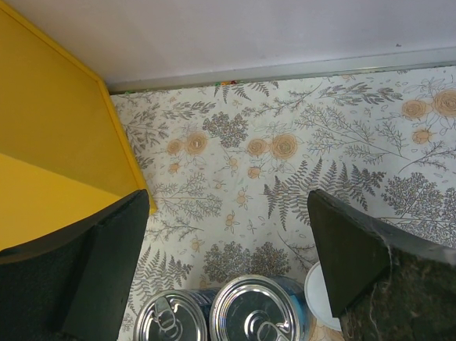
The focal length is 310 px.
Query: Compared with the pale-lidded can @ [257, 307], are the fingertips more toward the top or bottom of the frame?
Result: Top
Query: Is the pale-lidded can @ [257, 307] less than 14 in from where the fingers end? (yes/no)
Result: Yes
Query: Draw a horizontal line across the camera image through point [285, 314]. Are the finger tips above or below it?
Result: Above
